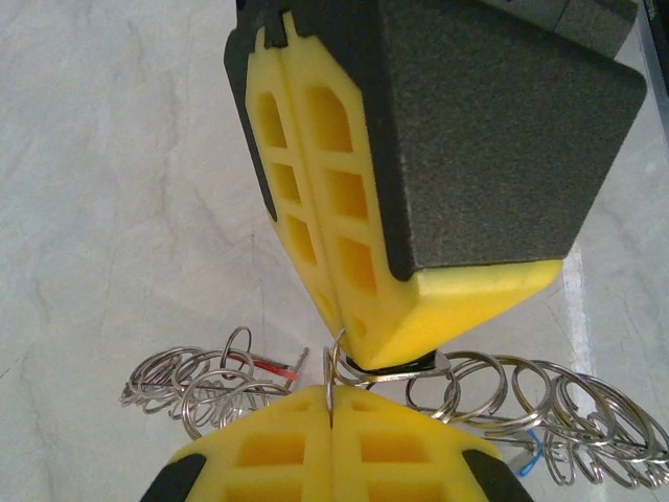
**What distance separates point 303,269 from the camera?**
0.088 m

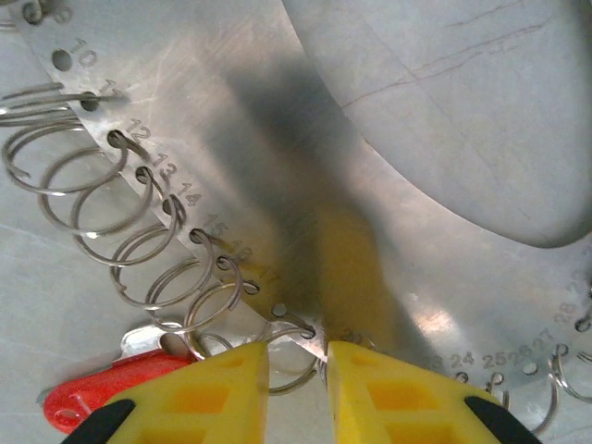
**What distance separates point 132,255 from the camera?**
0.094 m

